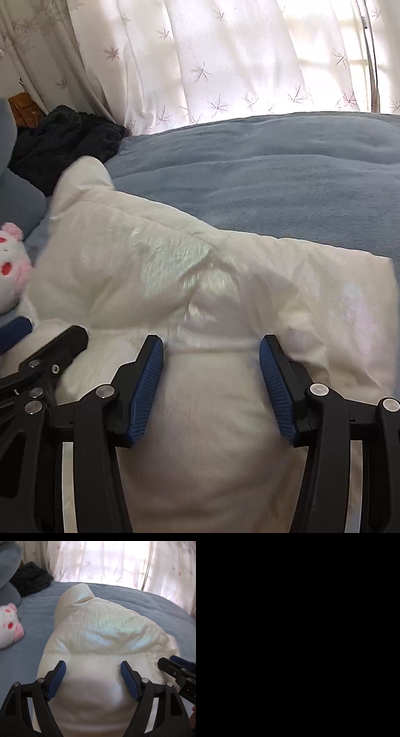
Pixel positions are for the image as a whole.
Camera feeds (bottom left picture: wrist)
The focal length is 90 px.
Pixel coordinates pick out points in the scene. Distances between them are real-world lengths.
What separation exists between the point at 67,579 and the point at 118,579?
2.002 ft

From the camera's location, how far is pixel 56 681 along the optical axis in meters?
0.077

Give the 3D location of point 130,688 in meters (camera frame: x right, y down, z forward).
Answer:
(0.032, 0.048, 0.079)

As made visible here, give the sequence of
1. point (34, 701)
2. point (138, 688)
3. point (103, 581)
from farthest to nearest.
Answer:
point (103, 581) > point (138, 688) > point (34, 701)

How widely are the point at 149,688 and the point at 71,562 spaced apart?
1.247m

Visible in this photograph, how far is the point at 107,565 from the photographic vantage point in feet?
2.595

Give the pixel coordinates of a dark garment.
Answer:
(31, 577)

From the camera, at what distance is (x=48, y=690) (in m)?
0.062

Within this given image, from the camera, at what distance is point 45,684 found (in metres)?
0.065

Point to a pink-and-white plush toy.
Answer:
[2,628]

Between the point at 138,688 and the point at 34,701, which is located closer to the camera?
the point at 34,701

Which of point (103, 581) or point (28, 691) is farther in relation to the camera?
point (103, 581)

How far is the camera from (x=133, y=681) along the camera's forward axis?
76mm

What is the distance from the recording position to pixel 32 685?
6.0 centimetres

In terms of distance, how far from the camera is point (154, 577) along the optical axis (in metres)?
0.766

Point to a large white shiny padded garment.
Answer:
[99,631]

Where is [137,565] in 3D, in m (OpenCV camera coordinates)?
(0.454, -0.817, 0.733)

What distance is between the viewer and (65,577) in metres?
0.914

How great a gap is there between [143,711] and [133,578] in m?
1.134

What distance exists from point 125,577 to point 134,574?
0.111m
